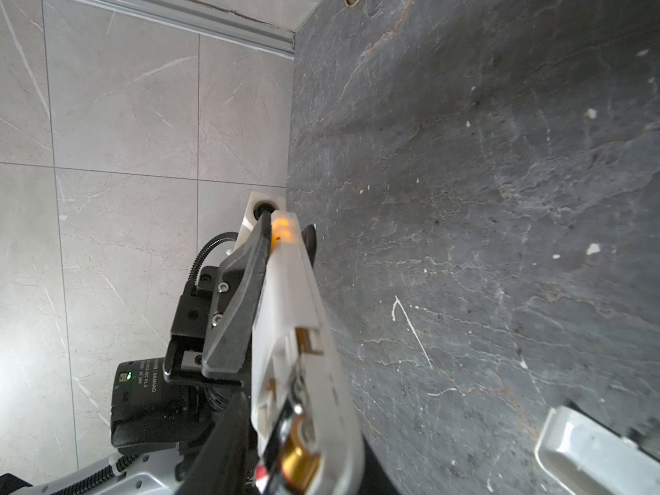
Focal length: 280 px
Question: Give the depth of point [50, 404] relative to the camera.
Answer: 48.9 centimetres

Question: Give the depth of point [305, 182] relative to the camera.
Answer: 49.9 centimetres

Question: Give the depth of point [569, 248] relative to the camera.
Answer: 18.4 centimetres

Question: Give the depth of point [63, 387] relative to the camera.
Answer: 49.6 centimetres

